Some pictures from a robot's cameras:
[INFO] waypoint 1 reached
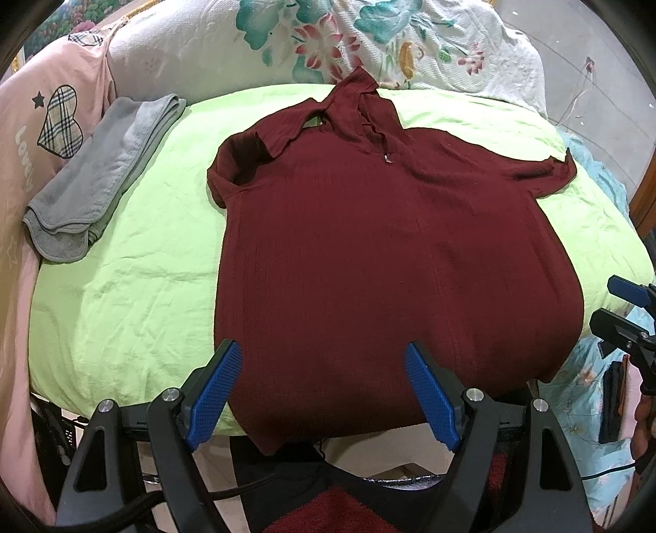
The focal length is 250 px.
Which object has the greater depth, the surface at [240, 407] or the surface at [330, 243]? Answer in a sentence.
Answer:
That would be the surface at [330, 243].
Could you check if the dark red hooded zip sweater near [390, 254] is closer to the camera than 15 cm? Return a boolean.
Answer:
False
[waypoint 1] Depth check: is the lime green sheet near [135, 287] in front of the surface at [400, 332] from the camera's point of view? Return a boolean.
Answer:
False
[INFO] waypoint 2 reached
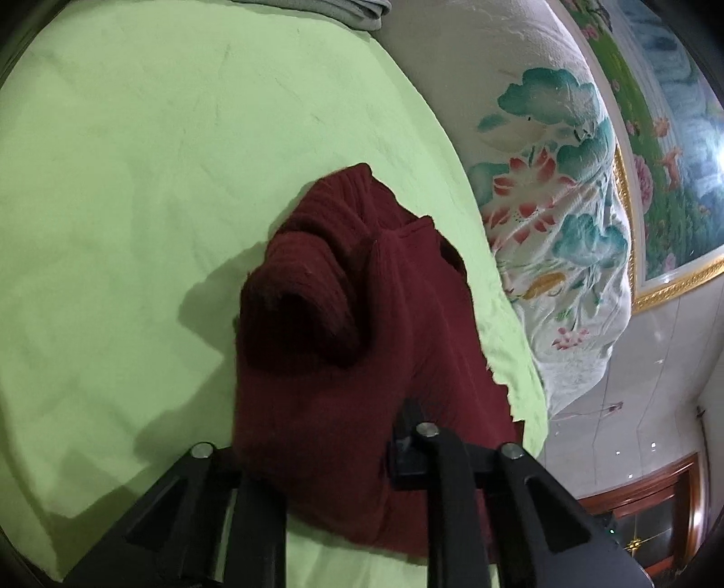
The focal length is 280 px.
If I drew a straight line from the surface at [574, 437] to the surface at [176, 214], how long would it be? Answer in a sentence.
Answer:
I'd say 200.5 cm.
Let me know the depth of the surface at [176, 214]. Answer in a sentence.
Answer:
The surface at [176, 214] sits about 8.4 cm away.
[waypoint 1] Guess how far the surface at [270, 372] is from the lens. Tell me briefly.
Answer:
Somewhere near 20.3 cm.
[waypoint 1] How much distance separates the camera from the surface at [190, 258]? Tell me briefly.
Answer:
Somewhere near 29.5 cm.
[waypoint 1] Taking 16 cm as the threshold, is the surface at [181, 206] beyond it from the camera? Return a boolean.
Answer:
True
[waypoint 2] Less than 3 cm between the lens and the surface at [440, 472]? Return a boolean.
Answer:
False
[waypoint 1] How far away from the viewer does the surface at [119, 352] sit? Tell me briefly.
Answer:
Close to 21.7 cm.
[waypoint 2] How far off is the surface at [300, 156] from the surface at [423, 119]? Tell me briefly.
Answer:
Just about 30.2 cm.
